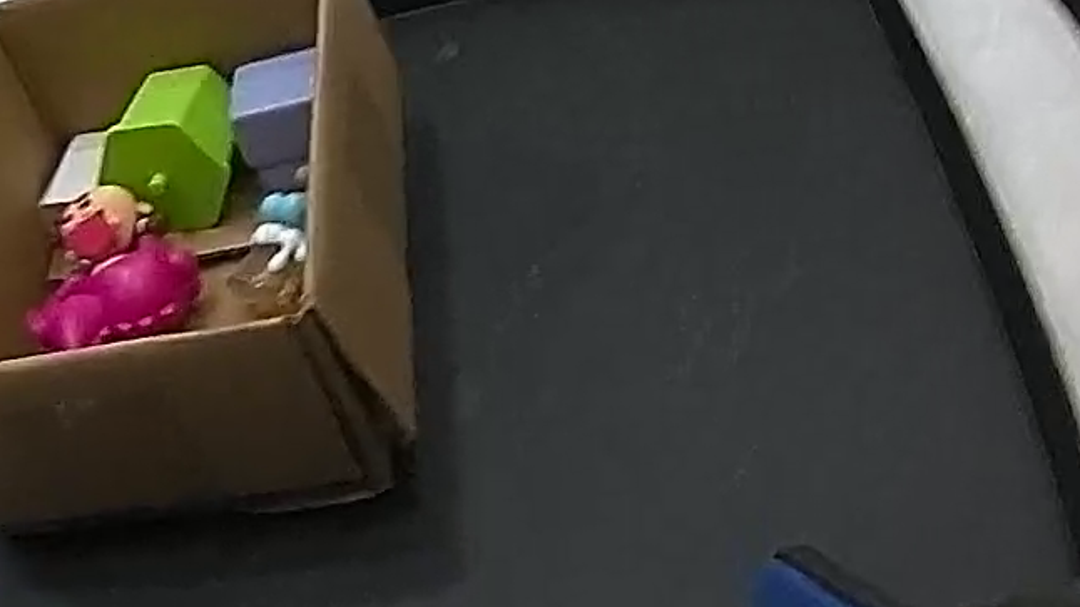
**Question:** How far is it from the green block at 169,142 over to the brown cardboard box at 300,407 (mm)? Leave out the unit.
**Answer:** 158

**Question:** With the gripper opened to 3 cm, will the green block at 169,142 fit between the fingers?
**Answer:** no

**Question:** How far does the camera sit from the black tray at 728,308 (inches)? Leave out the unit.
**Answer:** 16.6

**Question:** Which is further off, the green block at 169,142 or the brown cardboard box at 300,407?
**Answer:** green block

